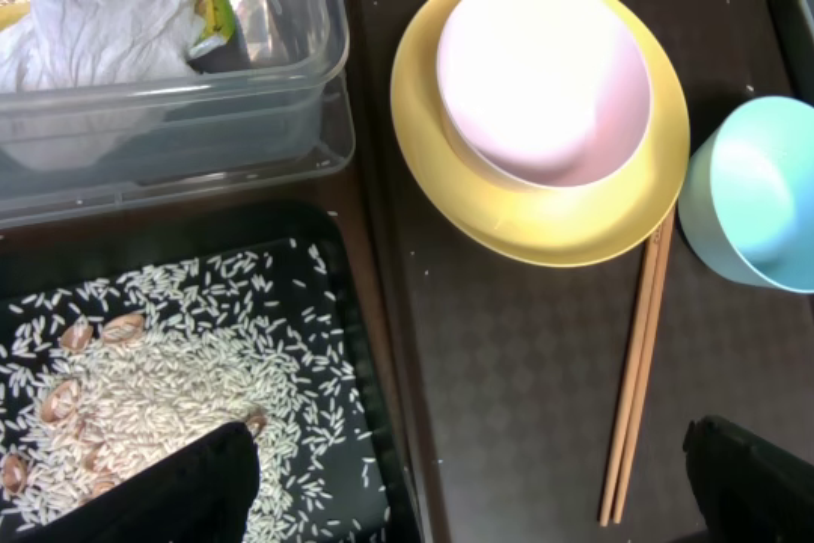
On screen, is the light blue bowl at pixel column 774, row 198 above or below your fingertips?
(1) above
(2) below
(1) above
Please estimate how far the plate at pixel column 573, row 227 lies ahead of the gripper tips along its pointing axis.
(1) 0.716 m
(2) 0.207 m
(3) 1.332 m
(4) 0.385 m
(2) 0.207 m
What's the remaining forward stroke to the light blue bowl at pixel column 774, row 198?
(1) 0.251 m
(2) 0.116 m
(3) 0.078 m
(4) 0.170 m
(1) 0.251 m
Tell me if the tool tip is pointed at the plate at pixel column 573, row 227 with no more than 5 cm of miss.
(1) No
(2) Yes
(1) No
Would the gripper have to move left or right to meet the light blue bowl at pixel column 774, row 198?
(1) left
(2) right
(2) right
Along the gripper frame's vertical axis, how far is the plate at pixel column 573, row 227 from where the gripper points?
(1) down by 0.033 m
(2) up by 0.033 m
(1) down by 0.033 m
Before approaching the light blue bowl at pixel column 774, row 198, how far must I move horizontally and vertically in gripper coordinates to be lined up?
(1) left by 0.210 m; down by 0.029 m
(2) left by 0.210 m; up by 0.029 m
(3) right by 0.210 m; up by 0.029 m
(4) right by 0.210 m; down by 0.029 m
(4) right by 0.210 m; down by 0.029 m
